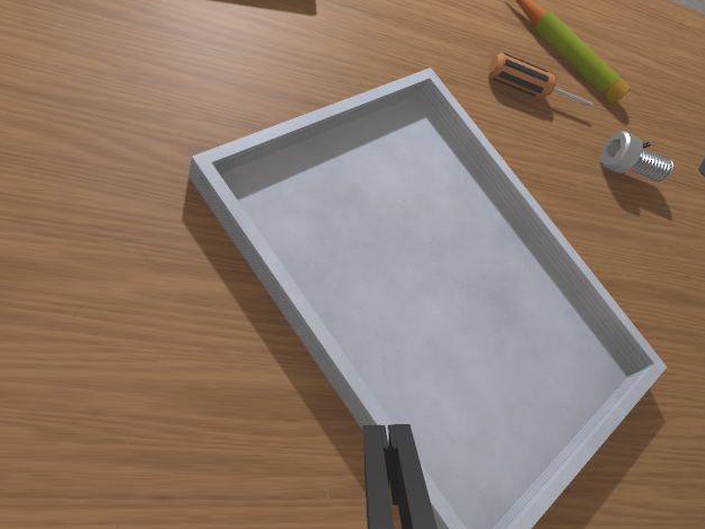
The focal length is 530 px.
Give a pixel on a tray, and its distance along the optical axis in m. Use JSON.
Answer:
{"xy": [435, 300], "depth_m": 0.330}

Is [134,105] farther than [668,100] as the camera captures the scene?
No

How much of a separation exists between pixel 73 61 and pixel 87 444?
8.57 inches

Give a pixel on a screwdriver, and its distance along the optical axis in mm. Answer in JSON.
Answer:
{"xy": [526, 77], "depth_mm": 435}

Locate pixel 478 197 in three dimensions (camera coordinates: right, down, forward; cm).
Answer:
(8.9, -4.7, 37.9)

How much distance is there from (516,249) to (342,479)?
7.77 inches

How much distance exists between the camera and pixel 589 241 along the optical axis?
1.331 ft

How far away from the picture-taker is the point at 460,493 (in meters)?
0.284

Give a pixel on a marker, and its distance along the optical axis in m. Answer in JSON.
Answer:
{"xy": [573, 49], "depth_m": 0.480}

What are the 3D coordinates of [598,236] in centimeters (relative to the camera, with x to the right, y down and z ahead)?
(18.9, -2.1, 41.2)

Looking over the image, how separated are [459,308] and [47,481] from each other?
23.4cm

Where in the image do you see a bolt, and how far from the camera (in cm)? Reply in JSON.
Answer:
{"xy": [634, 157], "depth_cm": 42.7}

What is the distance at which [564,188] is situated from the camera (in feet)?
1.380

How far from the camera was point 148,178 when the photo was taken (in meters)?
0.299

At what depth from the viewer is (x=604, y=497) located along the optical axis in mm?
317

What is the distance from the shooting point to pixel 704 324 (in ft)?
1.356

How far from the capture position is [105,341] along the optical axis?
25.6cm

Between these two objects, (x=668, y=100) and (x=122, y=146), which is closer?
(x=122, y=146)

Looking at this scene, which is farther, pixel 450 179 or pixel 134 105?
pixel 450 179

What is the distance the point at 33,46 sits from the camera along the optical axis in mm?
308

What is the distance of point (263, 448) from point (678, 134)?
482 mm
